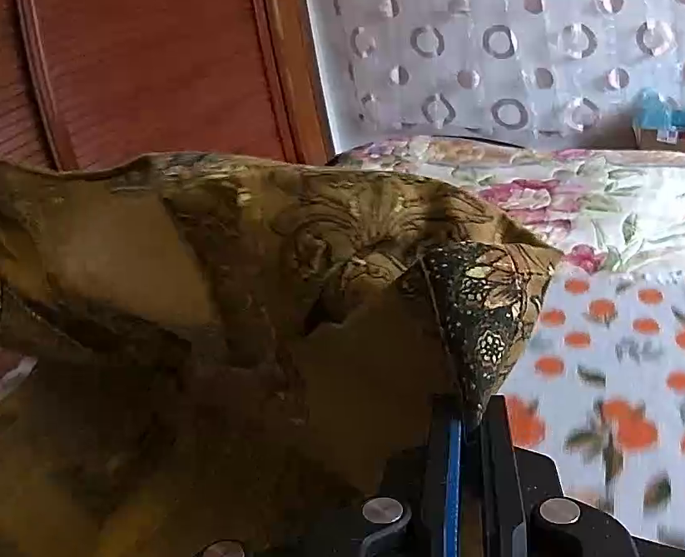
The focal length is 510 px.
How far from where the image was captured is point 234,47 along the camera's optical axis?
1.292m

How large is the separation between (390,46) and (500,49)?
48.6cm

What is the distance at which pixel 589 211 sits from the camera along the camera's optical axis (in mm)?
1019

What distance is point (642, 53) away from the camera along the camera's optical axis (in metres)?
1.572

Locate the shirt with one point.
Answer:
(205, 280)

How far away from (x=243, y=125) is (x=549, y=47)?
1220 millimetres

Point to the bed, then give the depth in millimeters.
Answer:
(680, 230), 860 millimeters

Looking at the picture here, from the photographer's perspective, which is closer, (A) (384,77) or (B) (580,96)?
(B) (580,96)

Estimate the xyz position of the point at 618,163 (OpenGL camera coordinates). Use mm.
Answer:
(731, 318, -1231)

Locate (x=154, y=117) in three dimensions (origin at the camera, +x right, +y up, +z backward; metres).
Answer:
(-0.452, 0.361, -1.112)

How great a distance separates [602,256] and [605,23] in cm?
129.4

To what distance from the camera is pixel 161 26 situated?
3.518 feet

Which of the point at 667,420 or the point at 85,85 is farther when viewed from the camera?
the point at 85,85

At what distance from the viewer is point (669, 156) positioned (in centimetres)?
121.4

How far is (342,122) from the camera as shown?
93.92 inches

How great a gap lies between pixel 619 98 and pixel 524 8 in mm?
517

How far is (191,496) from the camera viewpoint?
0.801 ft

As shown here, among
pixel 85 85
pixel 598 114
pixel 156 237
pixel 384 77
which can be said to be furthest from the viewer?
pixel 384 77

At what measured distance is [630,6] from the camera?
4.960ft
